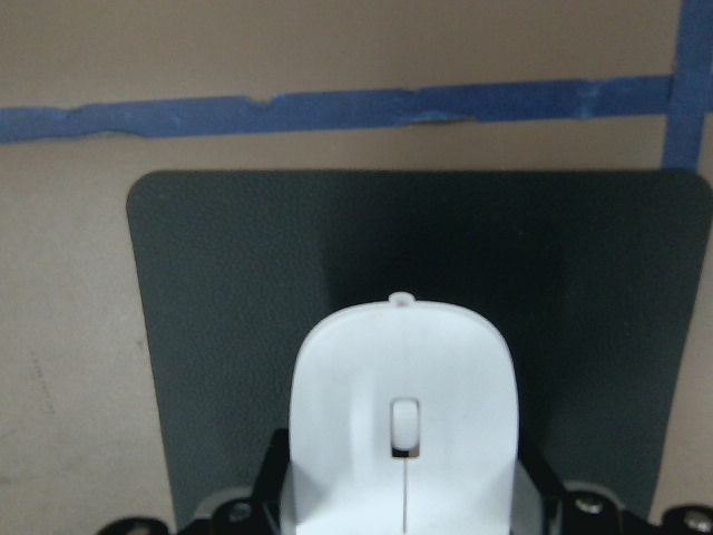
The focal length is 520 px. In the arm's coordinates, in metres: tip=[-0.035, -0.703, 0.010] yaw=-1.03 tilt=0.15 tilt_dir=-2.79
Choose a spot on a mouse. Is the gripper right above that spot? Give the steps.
Mouse: pixel (404, 395)
Going straight down, the gripper lands at: (396, 454)
Error right in the image ~ 0.001 m
Error up in the image ~ 0.033 m
Image right, in the arm's axes = (cos(yaw), sin(yaw)) = (cos(-1.03), sin(-1.03)) = (0.515, -0.857)
Image up, in the arm's axes = (-sin(yaw), cos(yaw)) = (0.857, 0.515)
Move = error right * image right + error up * image up = 0.001 * (0.515, -0.857) + 0.033 * (0.857, 0.515) = (0.029, 0.016) m
Target = tip + move = (-0.035, -0.703) + (0.029, 0.016) = (-0.006, -0.687) m
Distance to move = sqrt(0.029**2 + 0.016**2) = 0.033 m
Lined up (within 0.02 m)? 0.033 >= 0.02, so no
